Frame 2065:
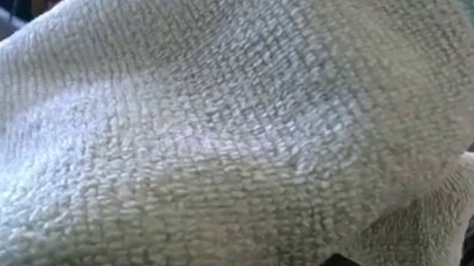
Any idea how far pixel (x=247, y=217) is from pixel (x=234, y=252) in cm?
0.6 cm

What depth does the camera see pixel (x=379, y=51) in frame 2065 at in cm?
8.1 cm

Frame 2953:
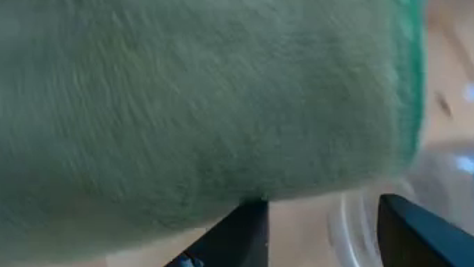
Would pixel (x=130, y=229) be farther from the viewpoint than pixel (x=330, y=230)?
No

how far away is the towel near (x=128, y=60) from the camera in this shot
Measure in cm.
10.9 cm

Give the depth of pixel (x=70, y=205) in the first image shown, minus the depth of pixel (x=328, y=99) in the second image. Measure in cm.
-4.8 cm

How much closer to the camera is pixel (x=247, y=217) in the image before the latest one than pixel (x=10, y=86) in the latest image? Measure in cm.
4.8 cm

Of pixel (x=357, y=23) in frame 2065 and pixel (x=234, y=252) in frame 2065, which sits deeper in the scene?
Pixel (x=357, y=23) in frame 2065

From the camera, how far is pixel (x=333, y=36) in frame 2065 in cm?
8.0 cm

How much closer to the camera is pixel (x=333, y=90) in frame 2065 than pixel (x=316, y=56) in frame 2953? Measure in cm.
2.8 cm

